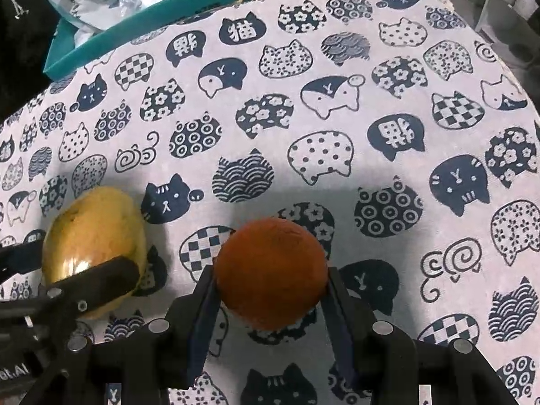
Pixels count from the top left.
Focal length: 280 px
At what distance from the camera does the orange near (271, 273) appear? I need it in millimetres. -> 98 millimetres from the camera.
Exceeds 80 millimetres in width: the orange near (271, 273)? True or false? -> false
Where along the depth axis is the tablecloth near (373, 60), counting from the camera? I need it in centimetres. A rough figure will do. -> I'd say 18 centimetres.
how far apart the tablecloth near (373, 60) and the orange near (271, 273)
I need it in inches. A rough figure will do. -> Straight line: 7 inches.
